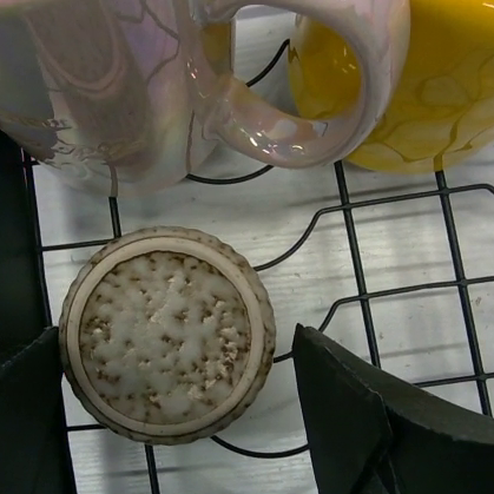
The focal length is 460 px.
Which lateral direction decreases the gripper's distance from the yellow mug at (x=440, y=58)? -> Right.
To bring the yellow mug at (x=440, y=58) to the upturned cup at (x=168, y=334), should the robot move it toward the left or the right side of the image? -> Left.
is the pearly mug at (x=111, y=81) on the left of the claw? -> Yes.
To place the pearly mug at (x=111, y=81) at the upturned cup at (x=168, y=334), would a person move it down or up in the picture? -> Down.
